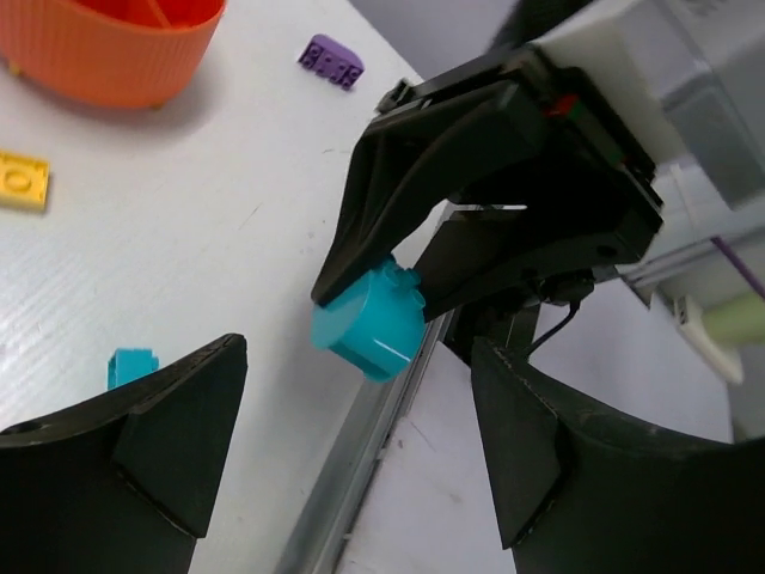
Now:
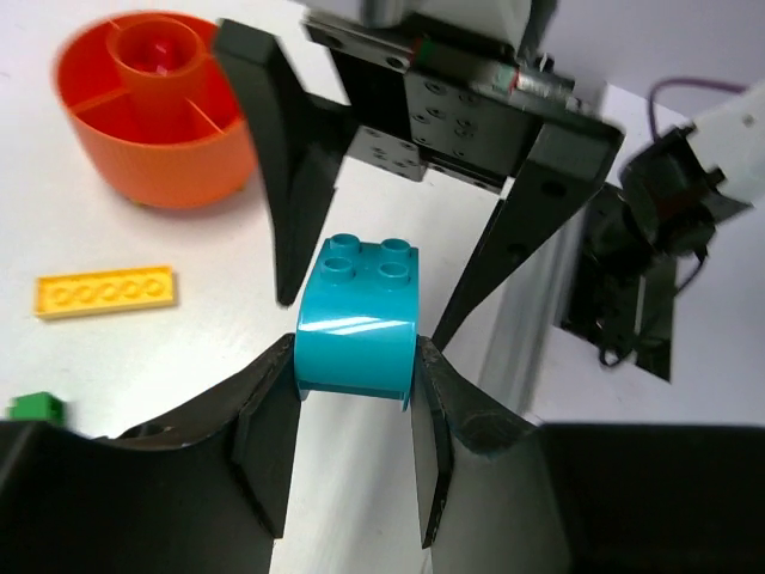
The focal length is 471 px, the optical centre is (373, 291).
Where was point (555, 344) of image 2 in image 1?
[437, 357]
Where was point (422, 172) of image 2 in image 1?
moved
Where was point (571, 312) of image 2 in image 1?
[456, 333]
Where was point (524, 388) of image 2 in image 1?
[400, 396]
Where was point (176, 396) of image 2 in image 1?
[17, 323]
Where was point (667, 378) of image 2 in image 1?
hidden
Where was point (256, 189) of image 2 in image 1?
[176, 114]
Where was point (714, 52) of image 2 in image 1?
hidden
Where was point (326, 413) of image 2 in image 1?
hidden
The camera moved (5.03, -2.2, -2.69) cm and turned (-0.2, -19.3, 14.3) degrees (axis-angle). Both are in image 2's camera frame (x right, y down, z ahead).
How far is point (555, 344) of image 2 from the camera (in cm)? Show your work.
Match in image 1: (437, 357)
Lens distortion: small
Without the rotation = (437, 357) rotated by (0.2, 19.3, -14.3) degrees = (628, 322)
Disparity in x = 628 - 555 = 73 px
Pixels from centre = 628 - 373 = 255 px
Depth = (focal length * move right - pixels from centre * move ahead) / disparity = (471 * 5.03 - 255 * (-2.69)) / 73 = (2369.13 - (-685.95)) / 73 = 3055.08 / 73 = 41.9 cm
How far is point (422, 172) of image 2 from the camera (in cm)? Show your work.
Match in image 1: it moved, so can't triangulate
Depth by eye ≈ 20.2 cm
